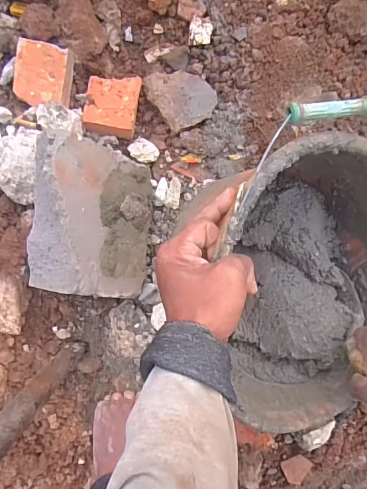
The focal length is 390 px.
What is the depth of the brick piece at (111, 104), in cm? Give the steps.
Endpoints: (127, 77), (127, 139)
Actual size ≈ 10.0 cm
Size in the image = 139 − 77 = 62 px
Depth = focal length × actual size ÷ size in the image = 390 × 10.0 ÷ 62 = 62.9 cm
